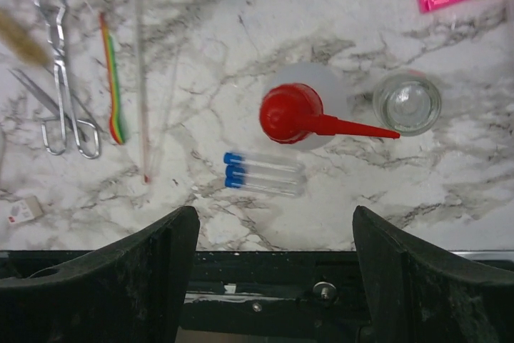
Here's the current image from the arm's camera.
The arm must reach the brown-bristle brush located at (8, 31), starting from the red nozzle cap located at (293, 117); which direction across the image is that, right or left?

Left

Someone ordered these by distance from the lens, farthest first: the red nozzle cap located at (293, 117), then the brown-bristle brush located at (8, 31). Is that wrong or correct?

Wrong

If the image were rotated 180 degrees, which side of the brown-bristle brush located at (8, 31) would the red nozzle cap located at (293, 117) be on, right or left?

Left

Would a student be correct in claiming the camera is closer to the red nozzle cap located at (293, 117) than to the brown-bristle brush located at (8, 31)?

Yes

Treating the image as a 2D array with row 0 at the bottom, is the red nozzle cap located at (293, 117) in a lower-numbered row than the brown-bristle brush located at (8, 31)?

Yes

